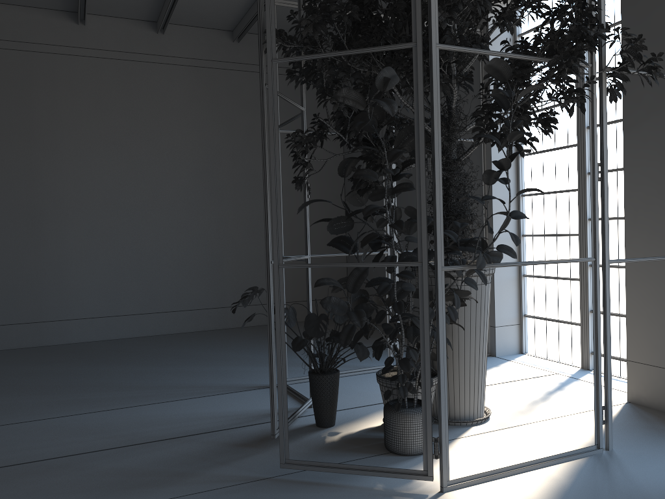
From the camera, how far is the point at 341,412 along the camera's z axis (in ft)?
14.1

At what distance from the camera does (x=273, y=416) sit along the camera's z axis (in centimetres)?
358

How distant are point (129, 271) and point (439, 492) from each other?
6.00 metres

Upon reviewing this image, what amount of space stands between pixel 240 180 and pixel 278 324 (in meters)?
5.64

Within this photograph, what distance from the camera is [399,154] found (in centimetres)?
296

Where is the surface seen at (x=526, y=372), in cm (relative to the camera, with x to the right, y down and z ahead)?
(179, 113, 531)

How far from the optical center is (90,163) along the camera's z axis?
7.62m

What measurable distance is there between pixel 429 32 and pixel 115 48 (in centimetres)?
614

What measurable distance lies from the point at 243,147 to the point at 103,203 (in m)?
2.11

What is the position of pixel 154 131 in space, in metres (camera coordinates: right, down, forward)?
(-2.45, -1.63, 7.95)

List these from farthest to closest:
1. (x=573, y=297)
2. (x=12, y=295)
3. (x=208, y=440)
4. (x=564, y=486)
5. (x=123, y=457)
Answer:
(x=12, y=295) > (x=573, y=297) > (x=208, y=440) > (x=123, y=457) > (x=564, y=486)

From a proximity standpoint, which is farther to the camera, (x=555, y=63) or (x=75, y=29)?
(x=75, y=29)

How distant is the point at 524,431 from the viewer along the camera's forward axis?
377 cm

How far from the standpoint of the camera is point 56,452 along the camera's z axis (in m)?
3.64

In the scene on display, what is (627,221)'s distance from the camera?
429 centimetres

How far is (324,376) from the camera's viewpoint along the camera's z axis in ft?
12.8

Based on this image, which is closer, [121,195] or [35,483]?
[35,483]

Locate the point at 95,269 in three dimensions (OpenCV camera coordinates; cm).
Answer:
(-316, 27, 766)

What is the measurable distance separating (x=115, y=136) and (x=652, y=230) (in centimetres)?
650

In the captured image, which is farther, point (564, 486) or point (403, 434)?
point (403, 434)

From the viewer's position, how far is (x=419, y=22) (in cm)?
286

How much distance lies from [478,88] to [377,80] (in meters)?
3.75

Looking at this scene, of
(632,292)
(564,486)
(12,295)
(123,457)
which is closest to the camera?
(564,486)
